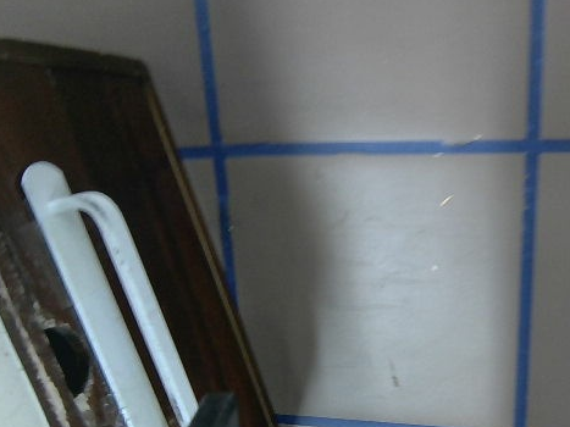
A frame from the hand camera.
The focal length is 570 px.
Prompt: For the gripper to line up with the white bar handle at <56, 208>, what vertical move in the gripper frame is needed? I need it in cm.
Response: 3.9 centimeters up.

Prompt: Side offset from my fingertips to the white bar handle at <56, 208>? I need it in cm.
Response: About 17.6 centimeters left.

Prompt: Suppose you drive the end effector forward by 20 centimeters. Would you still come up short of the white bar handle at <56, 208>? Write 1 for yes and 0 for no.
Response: 0

